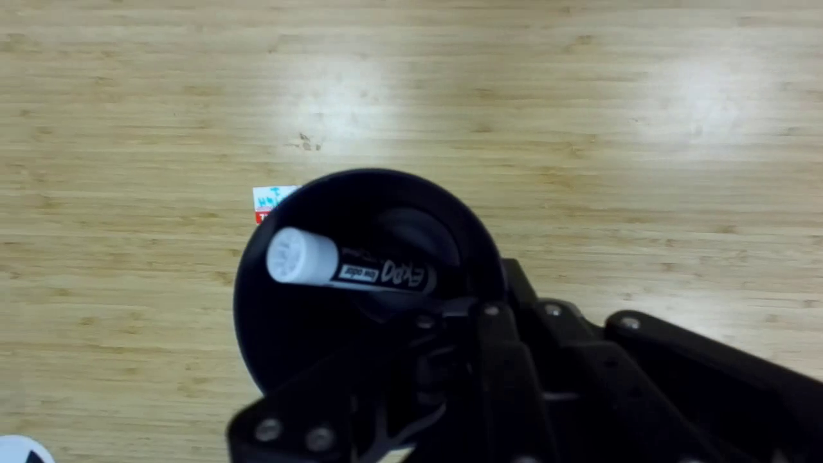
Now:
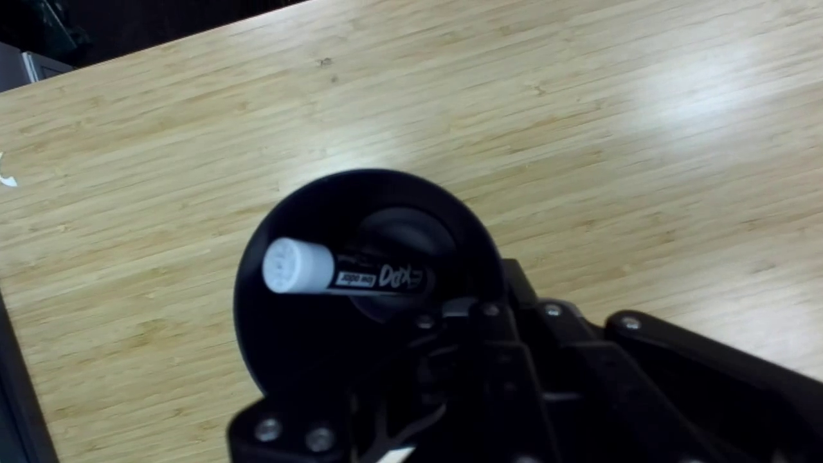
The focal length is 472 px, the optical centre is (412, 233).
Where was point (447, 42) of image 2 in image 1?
out of view
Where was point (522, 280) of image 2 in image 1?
on the gripper
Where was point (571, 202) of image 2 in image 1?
[355, 30]
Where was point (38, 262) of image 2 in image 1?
out of view
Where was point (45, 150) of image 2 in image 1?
out of view
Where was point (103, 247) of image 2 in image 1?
out of view
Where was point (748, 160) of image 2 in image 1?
[497, 36]
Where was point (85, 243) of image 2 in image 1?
out of view
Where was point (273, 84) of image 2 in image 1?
out of view
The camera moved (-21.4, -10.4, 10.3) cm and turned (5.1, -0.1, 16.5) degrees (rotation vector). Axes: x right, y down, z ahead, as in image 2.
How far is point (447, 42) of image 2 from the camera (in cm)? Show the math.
Same point in image 1: out of view, so can't triangulate
Depth ≈ 33.7 cm
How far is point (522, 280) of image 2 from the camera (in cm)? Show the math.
Same point in image 1: it moves with the camera, so can't triangulate
Depth ≈ 15.0 cm
